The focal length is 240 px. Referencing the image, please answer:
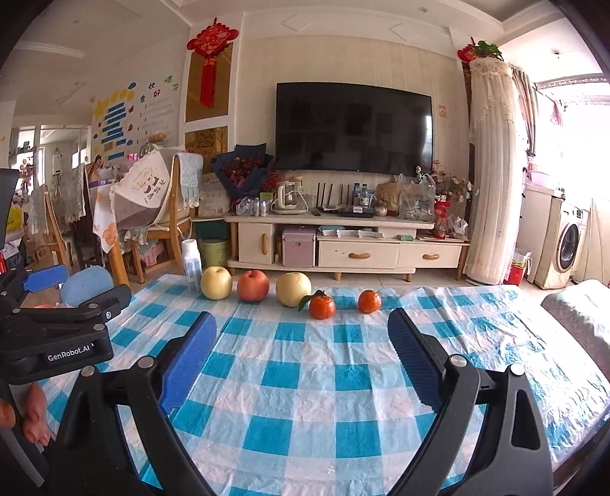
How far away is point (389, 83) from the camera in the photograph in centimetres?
141.2

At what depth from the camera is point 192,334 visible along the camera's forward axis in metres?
0.087

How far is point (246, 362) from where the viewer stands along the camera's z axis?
1.148 ft

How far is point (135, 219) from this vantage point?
132.3 cm

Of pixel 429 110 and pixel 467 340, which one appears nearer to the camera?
pixel 467 340

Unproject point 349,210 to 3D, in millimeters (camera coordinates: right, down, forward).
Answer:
(326, -262, 1550)

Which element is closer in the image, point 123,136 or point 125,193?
point 125,193

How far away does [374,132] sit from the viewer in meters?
1.518

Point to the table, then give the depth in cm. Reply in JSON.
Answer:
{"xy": [495, 305], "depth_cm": 45.7}

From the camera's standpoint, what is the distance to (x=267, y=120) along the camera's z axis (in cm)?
158.6

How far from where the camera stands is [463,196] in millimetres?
1421

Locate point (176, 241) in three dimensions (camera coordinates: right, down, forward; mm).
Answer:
(-834, -49, 1403)

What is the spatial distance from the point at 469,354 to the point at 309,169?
156.3cm

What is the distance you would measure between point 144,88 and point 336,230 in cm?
235.1

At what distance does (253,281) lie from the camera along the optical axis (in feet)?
1.700

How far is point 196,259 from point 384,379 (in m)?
0.492

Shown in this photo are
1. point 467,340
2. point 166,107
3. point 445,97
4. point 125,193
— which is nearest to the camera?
point 467,340

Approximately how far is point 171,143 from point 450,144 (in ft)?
7.867
